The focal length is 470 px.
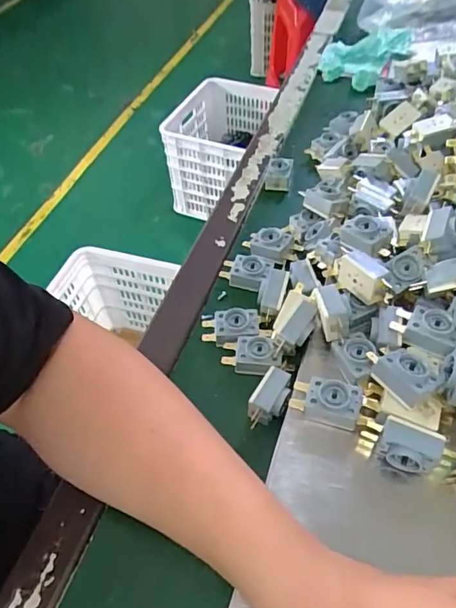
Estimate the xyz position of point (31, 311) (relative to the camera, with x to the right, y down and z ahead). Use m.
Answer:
(-0.123, 0.005, 0.297)

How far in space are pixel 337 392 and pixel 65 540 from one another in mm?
207

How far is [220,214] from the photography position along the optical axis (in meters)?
0.520

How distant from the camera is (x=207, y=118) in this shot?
6.053 feet

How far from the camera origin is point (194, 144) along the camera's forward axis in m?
1.547

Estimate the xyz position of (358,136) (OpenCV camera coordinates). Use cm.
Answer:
(14.6, -18.6, 54.1)

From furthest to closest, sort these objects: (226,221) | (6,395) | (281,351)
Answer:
(226,221) → (281,351) → (6,395)

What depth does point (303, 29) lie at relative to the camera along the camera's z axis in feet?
5.880

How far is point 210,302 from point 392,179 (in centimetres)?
21.6

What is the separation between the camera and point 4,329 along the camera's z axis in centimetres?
28.0

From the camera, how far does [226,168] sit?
1525 mm

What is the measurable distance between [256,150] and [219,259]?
0.185 metres

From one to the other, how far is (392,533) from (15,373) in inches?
9.93

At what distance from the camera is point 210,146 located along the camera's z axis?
150.7 cm

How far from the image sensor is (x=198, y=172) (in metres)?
1.620

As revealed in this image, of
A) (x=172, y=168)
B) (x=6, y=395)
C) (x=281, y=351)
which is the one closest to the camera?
(x=6, y=395)

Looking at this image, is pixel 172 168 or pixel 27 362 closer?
pixel 27 362

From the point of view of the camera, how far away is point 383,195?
0.459m

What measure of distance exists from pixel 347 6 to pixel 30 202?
4.572 ft

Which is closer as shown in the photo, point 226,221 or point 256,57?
point 226,221

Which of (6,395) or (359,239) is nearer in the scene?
(6,395)

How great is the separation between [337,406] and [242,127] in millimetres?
1645

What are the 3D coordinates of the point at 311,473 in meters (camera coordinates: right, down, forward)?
(0.055, 0.112, 0.309)
